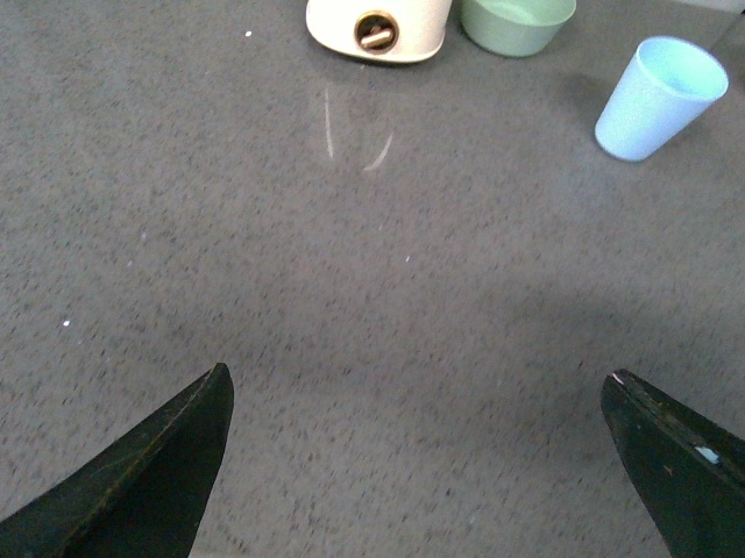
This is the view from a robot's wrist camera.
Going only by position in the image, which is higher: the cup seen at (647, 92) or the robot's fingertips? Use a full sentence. The cup seen at (647, 92) is higher in the image.
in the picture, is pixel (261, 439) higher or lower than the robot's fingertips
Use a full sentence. In the picture, pixel (261, 439) appears lower than the robot's fingertips.
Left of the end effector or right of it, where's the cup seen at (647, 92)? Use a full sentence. The side of the gripper that the cup seen at (647, 92) is on is the right.
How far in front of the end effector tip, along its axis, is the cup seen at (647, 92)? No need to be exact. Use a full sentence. Ignoring sideways offset, the cup seen at (647, 92) is ahead of the fingertips along the tool axis by 13 inches.
